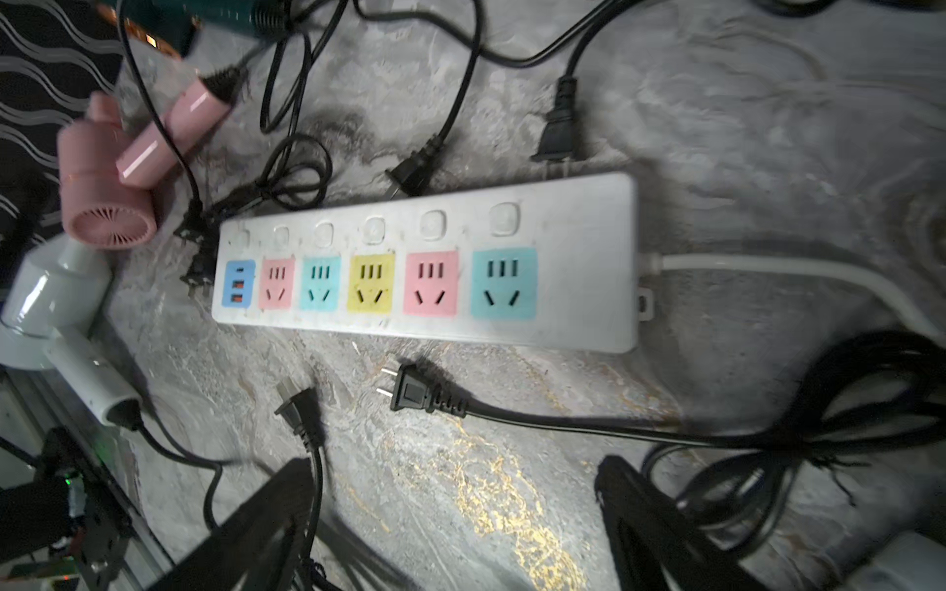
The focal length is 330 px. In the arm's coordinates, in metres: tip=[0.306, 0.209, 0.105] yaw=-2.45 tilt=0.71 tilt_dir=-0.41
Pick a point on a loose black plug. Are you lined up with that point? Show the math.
Loose black plug: pixel (409, 394)
Spot straight below the gripper: (524, 414)
Offset right in the image ≈ -0.068 m
Offset up in the image ≈ 0.007 m
Image right, in the arm's axes = (cos(yaw), sin(yaw)) = (cos(-2.45), sin(-2.45)) = (-0.770, -0.638)
Image up, in the arm's axes = (-sin(yaw), cos(yaw)) = (0.638, -0.770)
Move = offset right × image right + offset up × image up = -0.068 × (-0.770, -0.638) + 0.007 × (0.638, -0.770) = (0.057, 0.038) m
New position = tip + move = (0.306, 0.209) + (0.057, 0.038) = (0.363, 0.247) m
Length of the move = √(0.057² + 0.038²) = 0.069 m
Lined up (within 0.02 m)? 0.069 ≥ 0.02, so no
